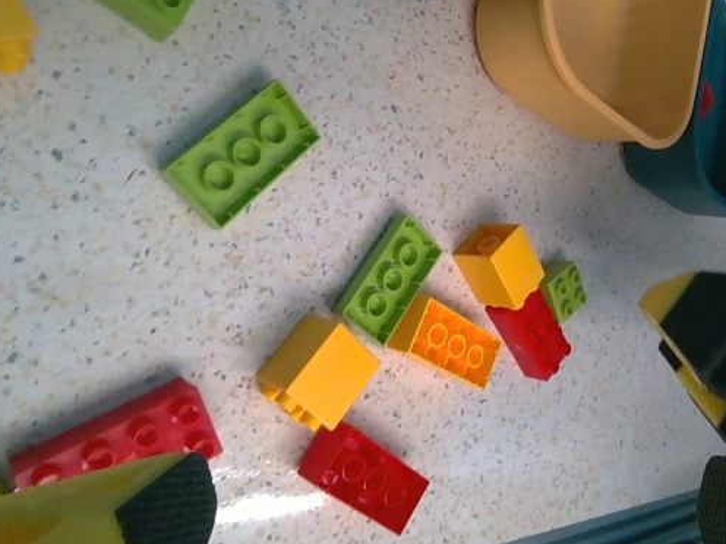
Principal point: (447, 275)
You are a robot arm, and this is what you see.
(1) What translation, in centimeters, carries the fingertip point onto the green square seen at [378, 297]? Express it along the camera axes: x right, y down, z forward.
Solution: (-3.7, -2.3, 19.8)
